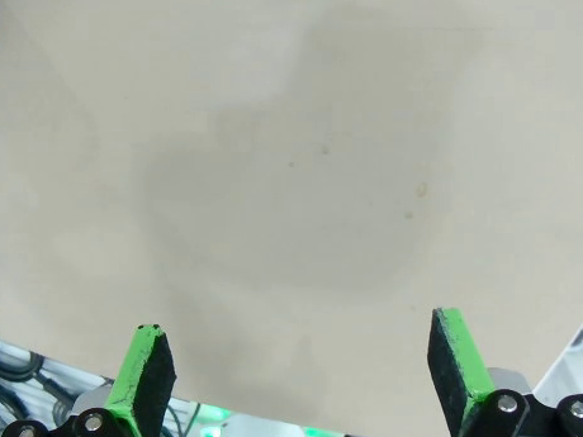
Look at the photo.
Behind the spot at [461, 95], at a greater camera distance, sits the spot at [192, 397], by 14 cm.
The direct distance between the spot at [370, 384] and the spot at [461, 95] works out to 27 cm.
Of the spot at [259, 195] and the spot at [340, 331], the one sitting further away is the spot at [340, 331].
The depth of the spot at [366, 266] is 36 cm.
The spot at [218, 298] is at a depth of 38 cm.
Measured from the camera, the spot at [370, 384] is 41 cm away.
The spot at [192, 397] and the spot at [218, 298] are 13 cm apart.
